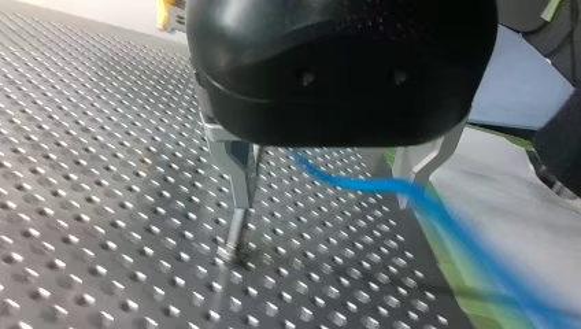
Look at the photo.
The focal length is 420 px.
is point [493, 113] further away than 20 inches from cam yes
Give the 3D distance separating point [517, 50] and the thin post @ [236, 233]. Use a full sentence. Point [517, 50] and the thin post @ [236, 233] are 38.7 inches apart.
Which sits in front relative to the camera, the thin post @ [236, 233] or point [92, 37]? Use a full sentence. Between the thin post @ [236, 233] and point [92, 37], the one closer to the camera is the thin post @ [236, 233].
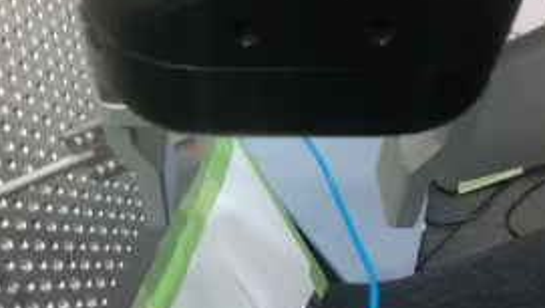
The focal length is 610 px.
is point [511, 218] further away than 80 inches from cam no
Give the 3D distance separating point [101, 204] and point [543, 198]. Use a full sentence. Point [101, 204] and point [543, 198] are 35.8 inches apart.
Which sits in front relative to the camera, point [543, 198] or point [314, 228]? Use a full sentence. Between point [543, 198] and point [314, 228], the one closer to the camera is point [314, 228].
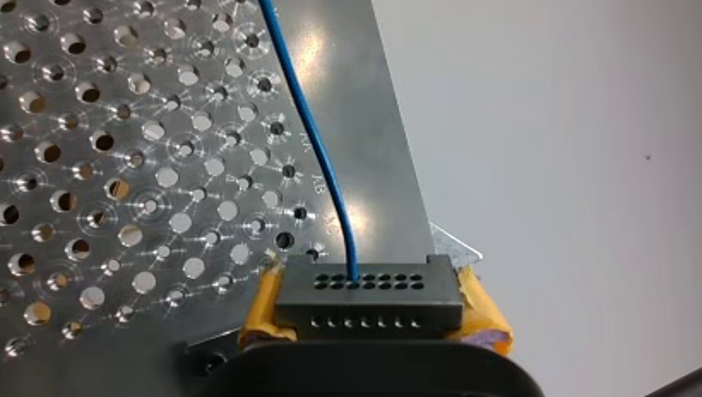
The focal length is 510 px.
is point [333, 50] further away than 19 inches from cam no
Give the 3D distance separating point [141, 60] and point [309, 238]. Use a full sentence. Point [141, 60] and point [309, 238] are 4.1 inches apart.
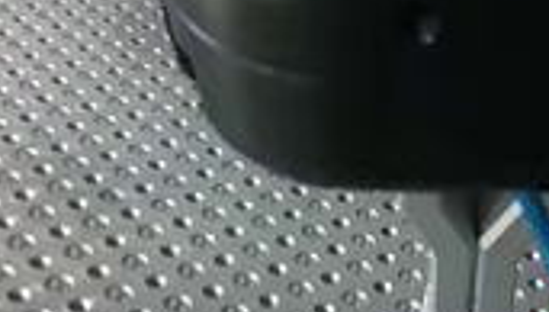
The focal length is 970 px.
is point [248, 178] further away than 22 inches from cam no
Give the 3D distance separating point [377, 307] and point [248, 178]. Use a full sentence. Point [377, 307] and point [248, 178] are 3.8 inches apart.
